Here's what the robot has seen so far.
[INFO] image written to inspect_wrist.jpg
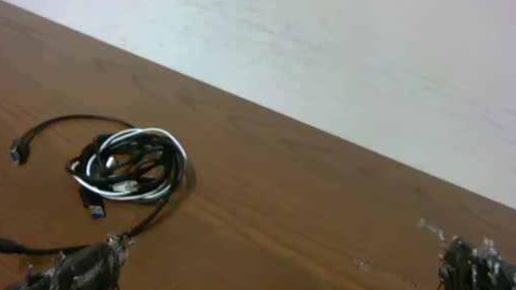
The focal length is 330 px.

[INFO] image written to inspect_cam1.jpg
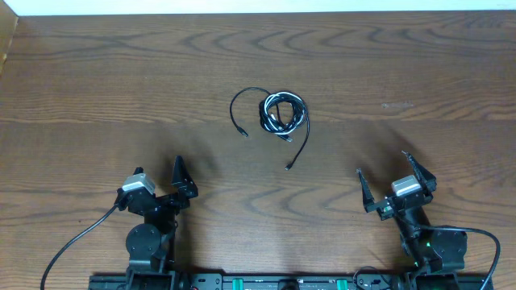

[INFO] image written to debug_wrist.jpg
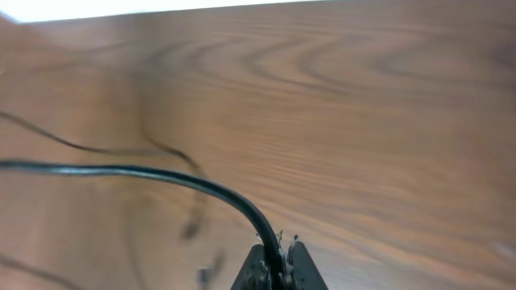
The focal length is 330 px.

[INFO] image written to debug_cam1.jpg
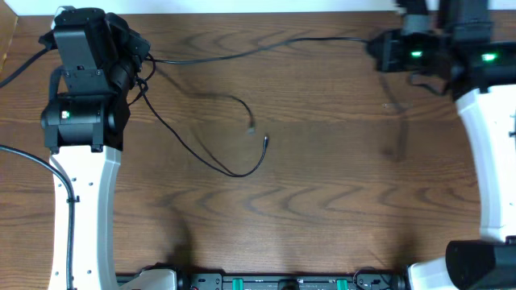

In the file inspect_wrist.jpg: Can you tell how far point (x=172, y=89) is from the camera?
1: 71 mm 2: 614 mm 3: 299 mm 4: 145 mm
2

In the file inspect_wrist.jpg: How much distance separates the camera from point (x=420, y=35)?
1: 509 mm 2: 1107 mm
1

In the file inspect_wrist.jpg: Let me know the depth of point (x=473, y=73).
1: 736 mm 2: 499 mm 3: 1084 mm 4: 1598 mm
2

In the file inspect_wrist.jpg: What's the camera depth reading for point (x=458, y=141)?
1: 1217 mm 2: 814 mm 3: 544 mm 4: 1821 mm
3

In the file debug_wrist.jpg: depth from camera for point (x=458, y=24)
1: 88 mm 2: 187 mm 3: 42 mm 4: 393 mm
4

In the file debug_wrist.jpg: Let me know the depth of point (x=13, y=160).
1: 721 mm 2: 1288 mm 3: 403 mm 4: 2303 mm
1

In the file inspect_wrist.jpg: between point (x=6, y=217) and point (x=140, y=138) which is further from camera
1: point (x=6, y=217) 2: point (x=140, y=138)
2

